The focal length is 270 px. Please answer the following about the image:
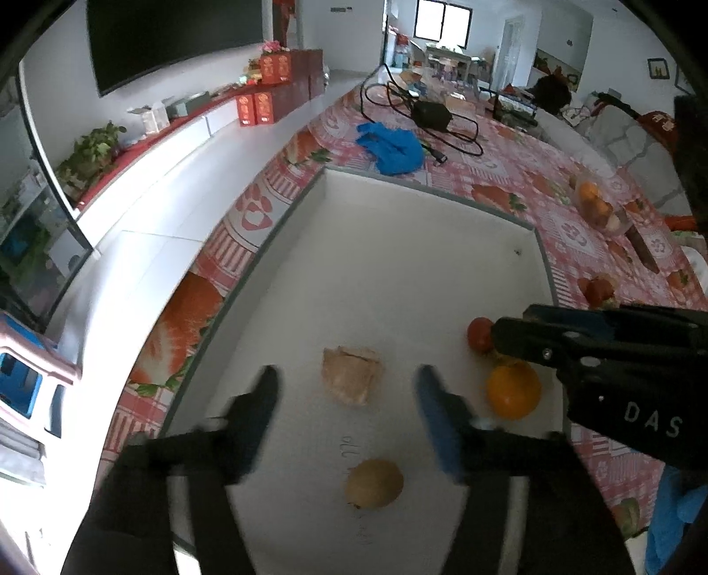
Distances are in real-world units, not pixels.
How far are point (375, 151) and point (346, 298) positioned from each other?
0.214m

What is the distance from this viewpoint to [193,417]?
0.401 ft

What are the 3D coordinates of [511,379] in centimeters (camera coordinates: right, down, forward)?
(9.1, 4.3, 12.6)

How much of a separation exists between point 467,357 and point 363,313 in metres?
0.076

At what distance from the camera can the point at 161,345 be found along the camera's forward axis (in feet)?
0.438

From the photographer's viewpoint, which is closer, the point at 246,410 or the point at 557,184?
the point at 246,410

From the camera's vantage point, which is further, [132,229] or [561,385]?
[132,229]

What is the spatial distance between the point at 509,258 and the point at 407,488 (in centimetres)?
21.1

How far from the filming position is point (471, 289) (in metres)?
0.196

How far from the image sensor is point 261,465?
122 mm

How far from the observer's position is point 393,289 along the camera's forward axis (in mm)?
192

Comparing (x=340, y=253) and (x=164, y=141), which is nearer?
(x=340, y=253)

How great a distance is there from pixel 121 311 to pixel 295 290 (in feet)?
3.311

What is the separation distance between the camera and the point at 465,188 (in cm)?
28.6

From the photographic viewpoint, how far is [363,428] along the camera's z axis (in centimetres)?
13.7

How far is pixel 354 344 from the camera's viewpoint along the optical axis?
0.167m

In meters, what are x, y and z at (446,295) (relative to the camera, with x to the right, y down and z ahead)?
(0.073, -0.004, 0.191)

